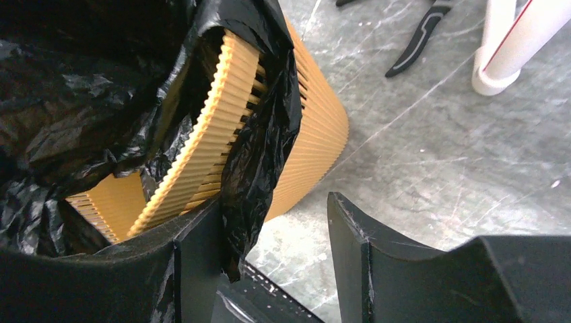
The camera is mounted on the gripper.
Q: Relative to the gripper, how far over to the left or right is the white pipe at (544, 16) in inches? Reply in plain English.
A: My estimate is 6.0 in to the right.
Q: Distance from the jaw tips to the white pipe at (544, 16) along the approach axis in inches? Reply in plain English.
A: About 3.6 in along the axis.
